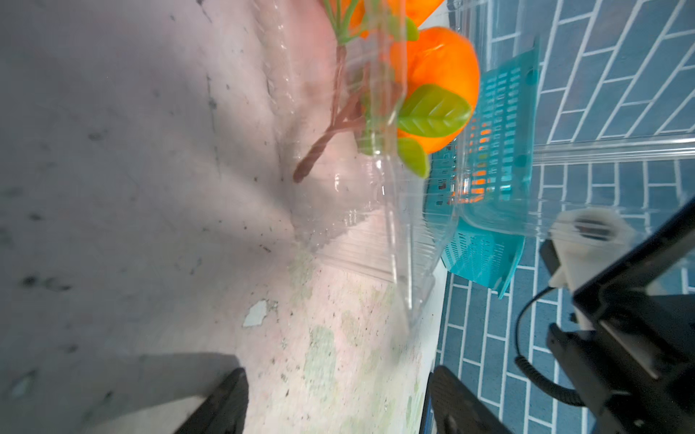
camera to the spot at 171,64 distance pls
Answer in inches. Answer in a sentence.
The distance between the lens and the spot at 171,64 is 2.7 inches.
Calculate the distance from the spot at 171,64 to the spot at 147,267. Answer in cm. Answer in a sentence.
Measured point to point, the spot at 171,64 and the spot at 147,267 are 5.3 centimeters apart.
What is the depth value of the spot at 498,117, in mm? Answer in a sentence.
The camera is separated from the spot at 498,117 by 283 millimeters.
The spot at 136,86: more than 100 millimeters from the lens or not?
Nope.
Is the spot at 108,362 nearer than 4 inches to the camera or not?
Yep.
